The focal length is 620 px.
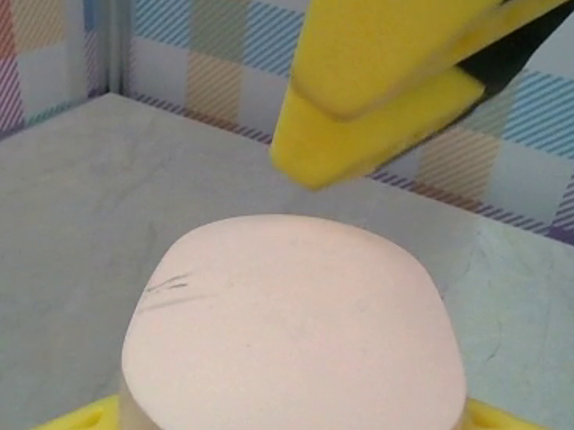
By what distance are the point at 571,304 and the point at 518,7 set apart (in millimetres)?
553

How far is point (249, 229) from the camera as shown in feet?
0.292

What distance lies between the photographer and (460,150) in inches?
29.91

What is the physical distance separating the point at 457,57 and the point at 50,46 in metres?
0.788

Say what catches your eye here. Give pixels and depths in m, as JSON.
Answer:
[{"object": "pink case", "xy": [290, 363], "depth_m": 0.064}]

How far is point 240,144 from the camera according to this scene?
2.613ft

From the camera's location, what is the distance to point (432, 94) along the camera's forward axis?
0.165 meters

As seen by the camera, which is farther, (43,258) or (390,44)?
(43,258)

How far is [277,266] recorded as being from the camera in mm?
81

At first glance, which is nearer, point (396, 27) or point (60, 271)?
point (396, 27)

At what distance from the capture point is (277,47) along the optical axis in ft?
2.639

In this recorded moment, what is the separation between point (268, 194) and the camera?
70.0 cm

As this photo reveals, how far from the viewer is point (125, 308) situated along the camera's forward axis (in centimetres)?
51.3

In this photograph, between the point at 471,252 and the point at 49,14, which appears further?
the point at 49,14

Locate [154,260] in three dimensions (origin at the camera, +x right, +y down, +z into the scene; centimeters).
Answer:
(-12.4, 4.2, 57.1)

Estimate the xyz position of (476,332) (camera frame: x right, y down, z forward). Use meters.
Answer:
(0.167, 0.103, 0.546)

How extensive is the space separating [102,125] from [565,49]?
55.9cm

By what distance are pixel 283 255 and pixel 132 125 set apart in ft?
2.481
